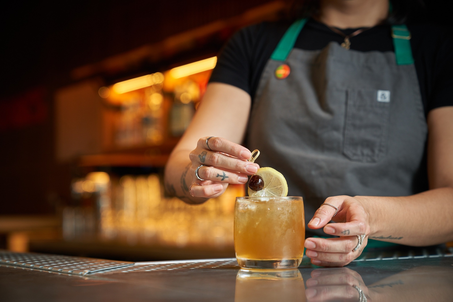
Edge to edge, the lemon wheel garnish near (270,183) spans 50 millimetres.
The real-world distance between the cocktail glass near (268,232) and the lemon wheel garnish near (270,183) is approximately 71 millimetres.
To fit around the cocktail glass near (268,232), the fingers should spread 90 millimetres.
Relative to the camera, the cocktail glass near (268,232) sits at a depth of 860 millimetres.
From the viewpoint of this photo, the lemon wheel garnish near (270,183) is 898 millimetres away.
